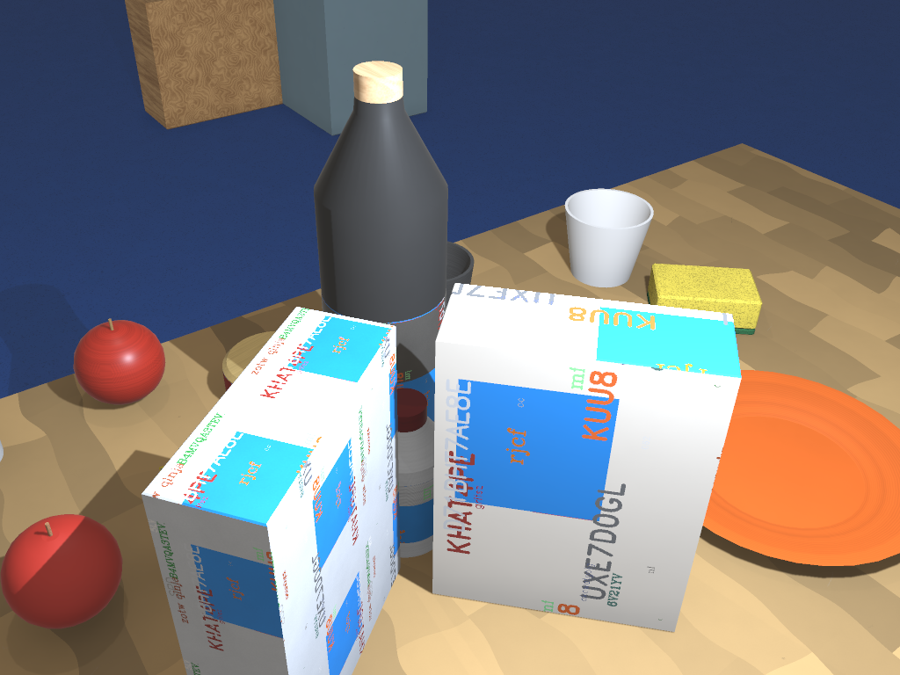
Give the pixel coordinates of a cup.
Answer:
(604, 245)

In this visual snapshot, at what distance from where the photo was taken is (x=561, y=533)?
1.807 feet

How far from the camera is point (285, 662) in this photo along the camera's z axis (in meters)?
0.436

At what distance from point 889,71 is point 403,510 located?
3.465 metres

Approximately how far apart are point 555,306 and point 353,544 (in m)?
0.178

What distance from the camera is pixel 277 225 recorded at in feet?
7.606

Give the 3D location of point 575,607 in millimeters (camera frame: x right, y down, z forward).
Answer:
(82, 178, 588)

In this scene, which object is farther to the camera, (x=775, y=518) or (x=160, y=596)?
(x=775, y=518)

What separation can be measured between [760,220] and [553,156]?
169.5 cm

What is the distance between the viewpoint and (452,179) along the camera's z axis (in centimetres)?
256.0

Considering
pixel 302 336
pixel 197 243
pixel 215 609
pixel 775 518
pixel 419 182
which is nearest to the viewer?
pixel 215 609

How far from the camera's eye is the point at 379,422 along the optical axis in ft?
1.669

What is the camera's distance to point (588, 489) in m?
0.526

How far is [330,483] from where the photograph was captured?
448mm

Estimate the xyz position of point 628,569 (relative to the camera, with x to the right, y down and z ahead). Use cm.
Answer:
(11.2, 14.5, 55.8)

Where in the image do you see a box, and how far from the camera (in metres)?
[286,505], 0.397 metres

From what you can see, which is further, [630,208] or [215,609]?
[630,208]

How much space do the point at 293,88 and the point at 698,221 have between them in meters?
2.130

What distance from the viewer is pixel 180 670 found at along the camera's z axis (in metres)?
0.555
